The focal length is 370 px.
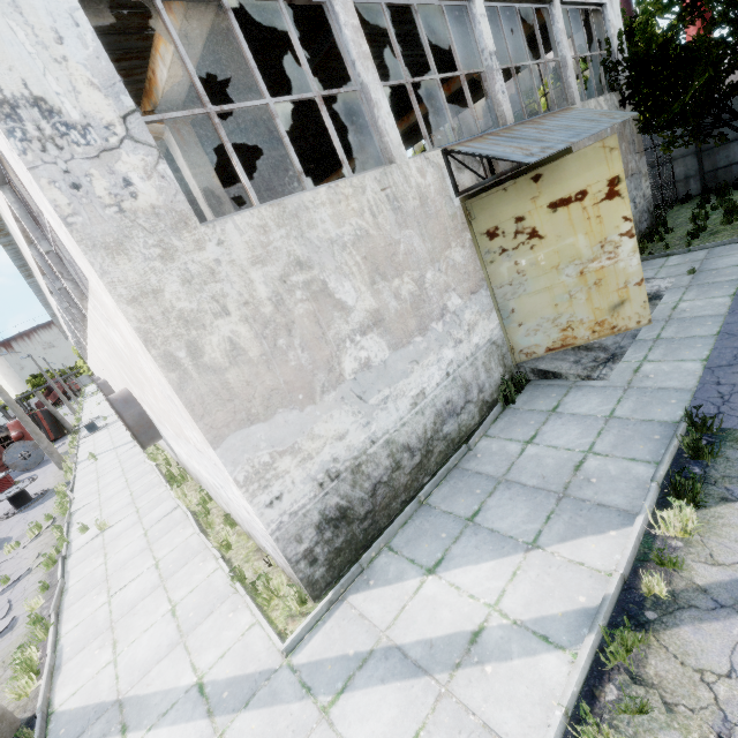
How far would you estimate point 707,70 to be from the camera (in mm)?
8922

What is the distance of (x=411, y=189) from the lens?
6.79 meters

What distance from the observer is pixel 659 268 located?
1152cm

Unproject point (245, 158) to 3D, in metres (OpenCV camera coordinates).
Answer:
(-5.91, -10.03, 17.58)

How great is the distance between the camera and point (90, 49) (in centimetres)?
393

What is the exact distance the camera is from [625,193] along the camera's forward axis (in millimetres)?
7027

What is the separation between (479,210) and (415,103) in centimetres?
236

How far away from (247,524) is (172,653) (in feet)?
6.88

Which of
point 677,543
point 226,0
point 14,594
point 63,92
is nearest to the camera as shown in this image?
point 63,92

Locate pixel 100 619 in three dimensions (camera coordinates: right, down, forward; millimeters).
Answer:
(-5341, 4997, 7352)

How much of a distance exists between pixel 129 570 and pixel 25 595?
12.2 feet

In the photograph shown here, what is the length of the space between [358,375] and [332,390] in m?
0.54

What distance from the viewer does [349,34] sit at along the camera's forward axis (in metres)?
5.97

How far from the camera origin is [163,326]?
4340 mm

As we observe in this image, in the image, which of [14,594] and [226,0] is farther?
[14,594]

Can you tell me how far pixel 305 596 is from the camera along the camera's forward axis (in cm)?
557

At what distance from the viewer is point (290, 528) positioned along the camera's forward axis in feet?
17.4

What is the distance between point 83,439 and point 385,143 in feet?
105

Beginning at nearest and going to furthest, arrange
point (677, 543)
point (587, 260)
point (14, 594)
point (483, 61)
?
point (677, 543)
point (587, 260)
point (483, 61)
point (14, 594)

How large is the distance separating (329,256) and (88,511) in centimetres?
1397

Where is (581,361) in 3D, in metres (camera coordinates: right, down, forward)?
(4.75, -0.17, 8.24)

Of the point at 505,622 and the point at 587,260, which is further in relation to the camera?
the point at 587,260

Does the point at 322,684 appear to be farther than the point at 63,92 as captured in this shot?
Yes
